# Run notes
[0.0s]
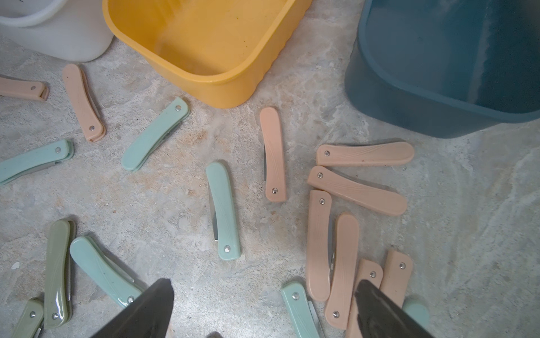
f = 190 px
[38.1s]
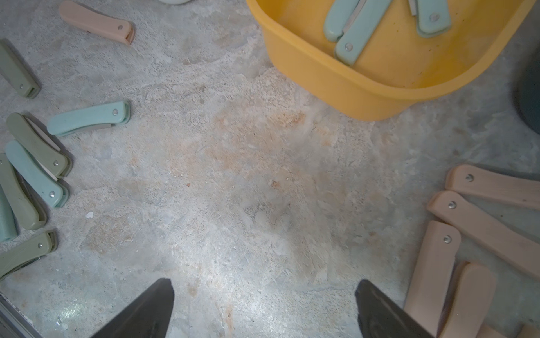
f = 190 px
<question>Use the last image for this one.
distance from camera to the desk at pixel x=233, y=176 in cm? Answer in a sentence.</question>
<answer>The distance between the lens and the desk at pixel x=233, y=176 is 19.3 centimetres.</answer>
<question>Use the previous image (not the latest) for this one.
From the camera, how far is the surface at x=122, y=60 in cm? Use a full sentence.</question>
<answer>The distance between the camera and the surface at x=122, y=60 comes out to 25.1 centimetres.</answer>
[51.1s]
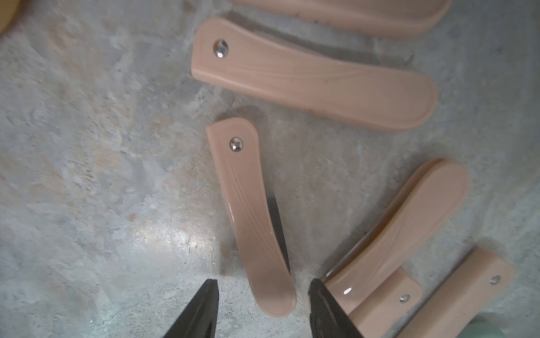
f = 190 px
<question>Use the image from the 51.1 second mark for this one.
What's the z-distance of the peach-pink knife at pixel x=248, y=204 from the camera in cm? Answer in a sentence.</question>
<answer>The peach-pink knife at pixel x=248, y=204 sits 8.9 centimetres from the camera.</answer>
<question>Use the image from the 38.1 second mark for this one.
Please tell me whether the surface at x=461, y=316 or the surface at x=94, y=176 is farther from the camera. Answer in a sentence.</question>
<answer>For the surface at x=461, y=316 versus the surface at x=94, y=176, the deeper object is the surface at x=94, y=176.</answer>
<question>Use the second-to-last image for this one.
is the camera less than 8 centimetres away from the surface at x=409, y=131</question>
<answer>No.</answer>
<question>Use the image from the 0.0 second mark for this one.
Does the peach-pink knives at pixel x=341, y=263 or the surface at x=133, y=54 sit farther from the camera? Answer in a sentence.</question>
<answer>Between the peach-pink knives at pixel x=341, y=263 and the surface at x=133, y=54, the more distant from the lens is the surface at x=133, y=54.</answer>
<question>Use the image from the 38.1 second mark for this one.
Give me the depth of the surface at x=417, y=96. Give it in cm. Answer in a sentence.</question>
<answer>The z-distance from the camera to the surface at x=417, y=96 is 10.7 centimetres.</answer>
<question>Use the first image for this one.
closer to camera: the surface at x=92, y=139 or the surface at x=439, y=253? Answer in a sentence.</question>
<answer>When the surface at x=92, y=139 and the surface at x=439, y=253 are compared by distance to the camera, the closer is the surface at x=439, y=253.</answer>
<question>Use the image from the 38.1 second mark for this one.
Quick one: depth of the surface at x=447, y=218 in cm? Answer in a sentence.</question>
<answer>Along the camera's viewing axis, the surface at x=447, y=218 is 15.2 centimetres out.</answer>
